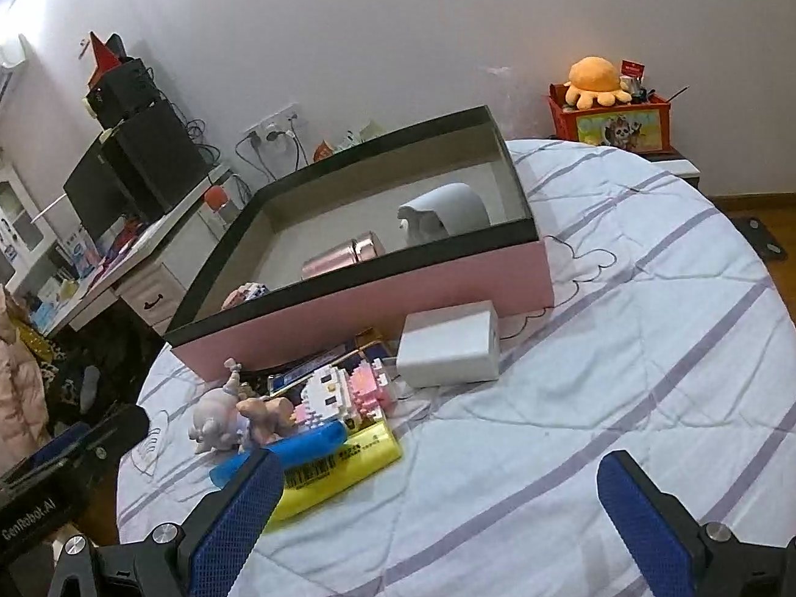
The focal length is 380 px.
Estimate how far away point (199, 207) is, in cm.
100.6
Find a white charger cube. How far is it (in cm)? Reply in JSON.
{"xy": [453, 343], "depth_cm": 18.8}
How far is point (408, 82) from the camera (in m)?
0.947
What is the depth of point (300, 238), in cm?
37.1
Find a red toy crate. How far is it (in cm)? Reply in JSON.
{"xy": [636, 128], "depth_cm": 79.2}
